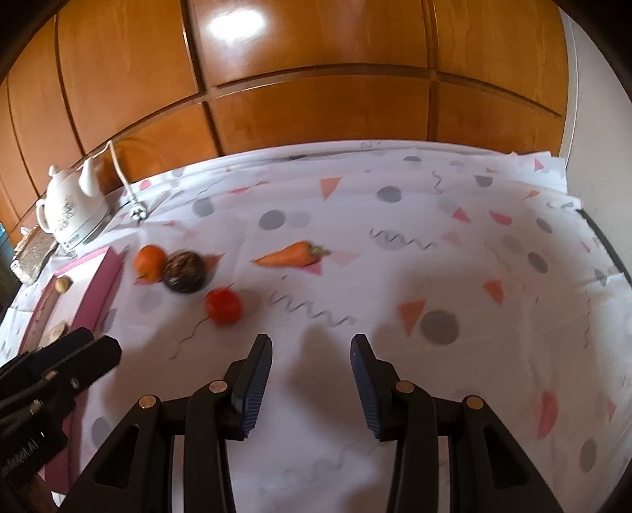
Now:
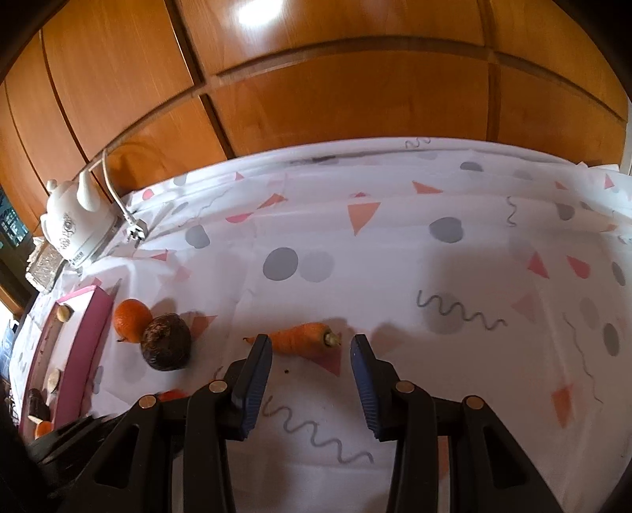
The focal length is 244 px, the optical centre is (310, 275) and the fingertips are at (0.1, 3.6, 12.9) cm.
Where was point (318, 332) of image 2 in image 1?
[304, 247]
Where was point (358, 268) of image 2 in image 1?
[327, 219]
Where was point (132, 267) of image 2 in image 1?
[143, 233]
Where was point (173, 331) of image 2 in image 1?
[194, 259]
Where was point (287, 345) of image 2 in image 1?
[283, 258]
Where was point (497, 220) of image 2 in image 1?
[428, 189]
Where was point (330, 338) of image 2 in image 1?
[312, 249]
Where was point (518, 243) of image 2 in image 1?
[445, 202]
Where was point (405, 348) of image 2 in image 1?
[361, 258]
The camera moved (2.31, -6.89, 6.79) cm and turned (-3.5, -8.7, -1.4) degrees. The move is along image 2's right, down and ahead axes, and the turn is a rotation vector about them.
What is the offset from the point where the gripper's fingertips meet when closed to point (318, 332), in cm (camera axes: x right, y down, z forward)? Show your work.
Match in image 1: (304, 247)
Lens distortion: small
Without the rotation = (304, 247) rotated by (3.5, 8.7, 1.4) degrees = (342, 232)
Disparity in y = 232 - 332 = -100 px
Pixels from centre = 232 - 275 = -43 px
Depth = (focal length × move down - pixels from centre × move ahead) / disparity = (244 × (-6.89) - (-43) × 6.79) / (-100) = (-1681.16 - (-291.97)) / (-100) = -1389.19 / (-100) = 13.9 cm
Right of the camera = (x - centre x) × depth / focal length = (318 - 310) × 13.9 / 244 = 0.5 cm
Down from the camera = (y - centre y) × depth / focal length = (332 - 275) × 13.9 / 244 = 3.2 cm
From the fingertips = (right, down, depth) - fingertips = (0.5, 3.2, 13.9) - (0.1, 3.6, 12.9) = (0.4, -0.4, 1.0) cm
Would closing now pinch that exact spot? maybe
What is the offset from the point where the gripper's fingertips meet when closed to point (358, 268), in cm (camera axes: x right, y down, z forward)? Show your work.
Match in image 1: (327, 219)
Lens distortion: small
Without the rotation = (327, 219) rotated by (3.5, 8.7, 1.4) degrees = (367, 202)
Disparity in y = 202 - 268 = -66 px
Pixels from centre = 202 - 275 = -73 px
Depth = (focal length × move down - pixels from centre × move ahead) / disparity = (244 × (-6.89) - (-73) × 6.79) / (-66) = (-1681.16 - (-495.67)) / (-66) = -1185.49 / (-66) = 18.0 cm
Right of the camera = (x - centre x) × depth / focal length = (358 - 310) × 18.0 / 244 = 3.5 cm
Down from the camera = (y - centre y) × depth / focal length = (268 - 275) × 18.0 / 244 = -0.5 cm
From the fingertips = (right, down, depth) - fingertips = (3.5, -0.5, 18.0) - (0.1, 3.6, 12.9) = (3.4, -4.1, 5.1) cm
Would closing now pinch that exact spot? no
